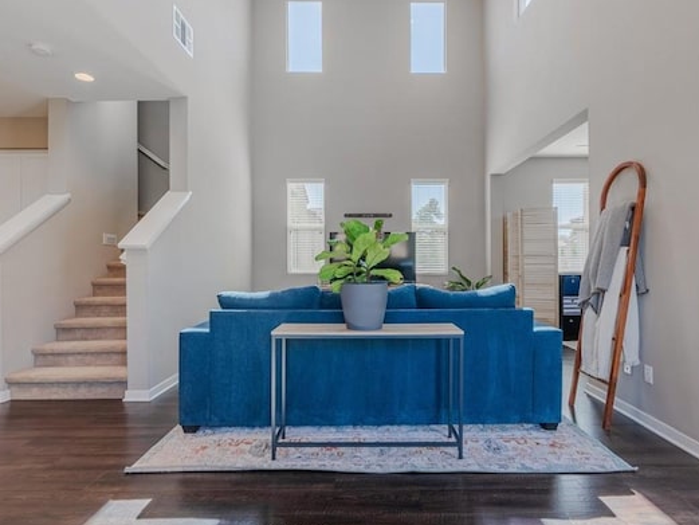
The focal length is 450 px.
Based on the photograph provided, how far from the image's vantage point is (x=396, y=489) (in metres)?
2.14

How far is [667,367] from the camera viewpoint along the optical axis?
2712 mm

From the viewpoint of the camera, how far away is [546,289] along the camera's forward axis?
646 cm

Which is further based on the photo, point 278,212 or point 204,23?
point 278,212

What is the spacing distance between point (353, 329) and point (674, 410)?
199 centimetres

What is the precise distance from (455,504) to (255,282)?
5.73 metres

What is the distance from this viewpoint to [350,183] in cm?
727

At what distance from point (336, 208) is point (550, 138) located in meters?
3.52

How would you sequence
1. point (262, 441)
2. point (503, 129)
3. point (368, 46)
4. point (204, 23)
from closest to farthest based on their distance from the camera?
point (262, 441) → point (204, 23) → point (503, 129) → point (368, 46)

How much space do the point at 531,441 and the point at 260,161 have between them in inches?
231

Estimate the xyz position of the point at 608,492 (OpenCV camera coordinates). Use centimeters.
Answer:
(122, 108, 209)

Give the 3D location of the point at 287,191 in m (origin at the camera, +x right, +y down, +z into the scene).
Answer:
(-0.99, -1.15, 7.34)

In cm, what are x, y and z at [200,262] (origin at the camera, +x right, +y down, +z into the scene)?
(-158, 0, 486)

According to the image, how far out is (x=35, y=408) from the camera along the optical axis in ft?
11.5

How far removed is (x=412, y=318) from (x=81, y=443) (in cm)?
215

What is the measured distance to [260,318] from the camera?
2.87 m

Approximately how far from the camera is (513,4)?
5728mm

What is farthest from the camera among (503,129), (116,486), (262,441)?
(503,129)

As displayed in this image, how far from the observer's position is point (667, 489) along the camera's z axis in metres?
2.09

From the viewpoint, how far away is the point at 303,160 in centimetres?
727

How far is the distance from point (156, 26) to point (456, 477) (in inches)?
159

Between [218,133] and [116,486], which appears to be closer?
[116,486]

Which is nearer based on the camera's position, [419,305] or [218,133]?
[419,305]
